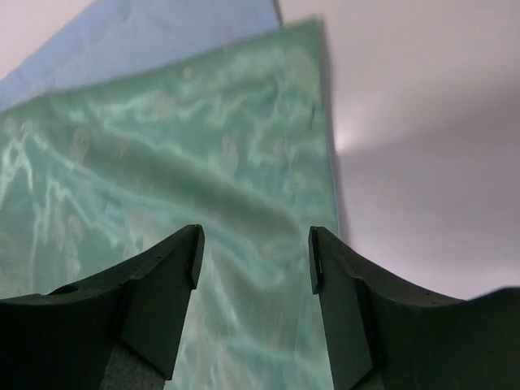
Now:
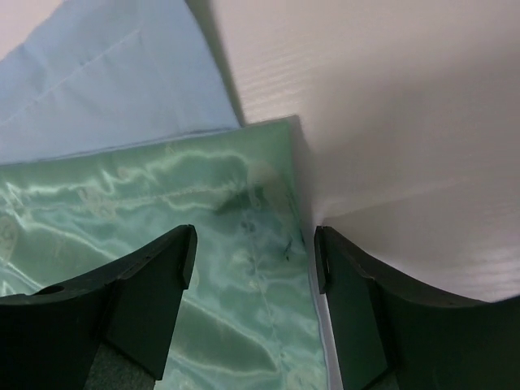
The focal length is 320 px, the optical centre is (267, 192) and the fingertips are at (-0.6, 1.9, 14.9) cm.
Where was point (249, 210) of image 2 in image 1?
[284, 92]
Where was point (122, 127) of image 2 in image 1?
[188, 42]
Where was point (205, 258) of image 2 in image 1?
[245, 140]
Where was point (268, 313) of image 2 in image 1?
[292, 181]
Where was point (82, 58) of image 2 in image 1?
out of view
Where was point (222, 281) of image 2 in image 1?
[257, 158]
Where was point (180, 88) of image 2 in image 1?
[237, 4]
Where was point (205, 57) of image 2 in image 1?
out of view
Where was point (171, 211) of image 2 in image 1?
[222, 103]
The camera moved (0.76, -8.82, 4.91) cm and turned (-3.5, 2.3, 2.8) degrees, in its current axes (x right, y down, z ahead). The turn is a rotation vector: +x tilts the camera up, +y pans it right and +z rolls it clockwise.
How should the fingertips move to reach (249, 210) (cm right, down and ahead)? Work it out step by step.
Match in image 1: (284, 92)
Lens distortion: small
With the camera's turn undone = (284, 92) rotated by (3.5, -2.3, -2.8) degrees = (266, 70)
Shift in y = 70 - 210 = -140 px
Pixels from centre = 70 - 192 = -122 px
Depth = (focal length · move down - pixels from centre · move ahead) / shift = (320 · (-8.82) - (-122) · 4.91) / (-140) = (-2822.4 - (-599.02)) / (-140) = -2223.38 / (-140) = 15.9 cm
Right of the camera = (x - centre x) · depth / focal length = (249 - 267) · 15.9 / 320 = -0.9 cm
Down from the camera = (y - centre y) · depth / focal length = (210 - 192) · 15.9 / 320 = 0.9 cm
Offset = (right, down, depth) - fingertips = (-0.9, 0.9, 15.9) - (-0.6, 1.9, 14.9) = (-0.3, -1.0, 1.0) cm
Between the fingers? maybe
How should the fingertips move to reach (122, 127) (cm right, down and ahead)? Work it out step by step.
Match in image 1: (188, 42)
Lens distortion: small
With the camera's turn undone = (188, 42) rotated by (3.5, -2.3, -2.8) degrees = (163, 20)
Shift in y = 20 - 127 = -107 px
Pixels from centre = 20 - 192 = -172 px
Depth = (focal length · move down - pixels from centre · move ahead) / shift = (320 · (-8.82) - (-172) · 4.91) / (-107) = (-2822.4 - (-844.52)) / (-107) = -1977.88 / (-107) = 18.5 cm
Right of the camera = (x - centre x) · depth / focal length = (122 - 267) · 18.5 / 320 = -8.4 cm
Down from the camera = (y - centre y) · depth / focal length = (127 - 192) · 18.5 / 320 = -3.8 cm
Offset = (right, down, depth) - fingertips = (-8.4, -3.8, 18.5) - (-0.6, 1.9, 14.9) = (-7.8, -5.7, 3.6) cm
Between the fingers? no
